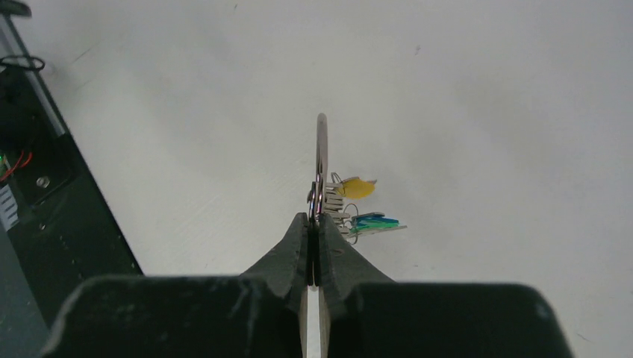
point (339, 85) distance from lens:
376 millimetres
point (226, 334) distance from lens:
30 millimetres
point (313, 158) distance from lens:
366 millimetres
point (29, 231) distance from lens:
406 millimetres
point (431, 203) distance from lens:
339 millimetres
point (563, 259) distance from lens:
312 millimetres
